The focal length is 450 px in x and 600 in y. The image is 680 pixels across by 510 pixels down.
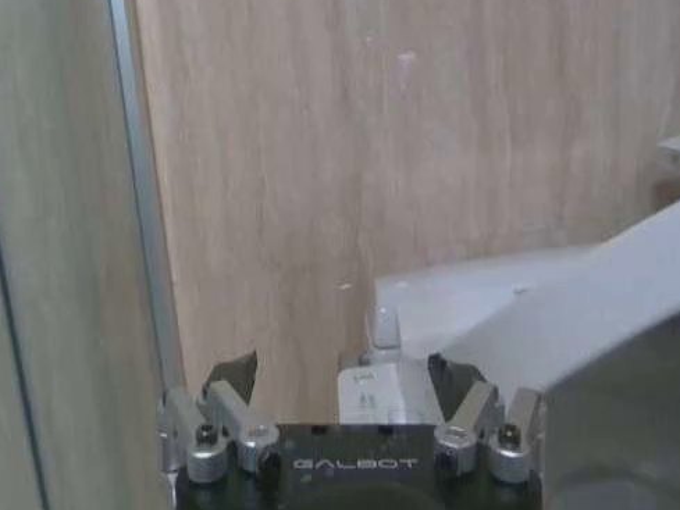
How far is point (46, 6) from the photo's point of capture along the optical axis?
67.6cm

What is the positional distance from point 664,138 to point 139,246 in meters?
1.013

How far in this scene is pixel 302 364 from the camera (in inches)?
37.00

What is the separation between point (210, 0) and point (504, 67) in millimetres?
554

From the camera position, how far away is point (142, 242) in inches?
31.76

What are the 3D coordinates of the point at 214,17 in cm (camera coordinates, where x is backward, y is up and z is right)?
(-80.3, 32.4, -22.8)

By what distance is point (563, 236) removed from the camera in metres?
0.902

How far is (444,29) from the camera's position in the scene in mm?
845

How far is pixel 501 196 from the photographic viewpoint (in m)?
0.879

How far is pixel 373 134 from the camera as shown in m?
0.843

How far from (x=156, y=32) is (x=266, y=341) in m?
0.482

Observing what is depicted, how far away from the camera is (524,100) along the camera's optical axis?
0.856 metres

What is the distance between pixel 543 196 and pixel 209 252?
2.152 feet

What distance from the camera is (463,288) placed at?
0.700 m

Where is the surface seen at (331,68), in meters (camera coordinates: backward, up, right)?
(-0.824, 0.258, -0.016)

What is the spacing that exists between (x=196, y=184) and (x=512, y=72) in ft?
2.033

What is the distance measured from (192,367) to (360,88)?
1.739ft

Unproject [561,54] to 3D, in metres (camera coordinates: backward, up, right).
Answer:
(-0.867, 0.289, 0.425)
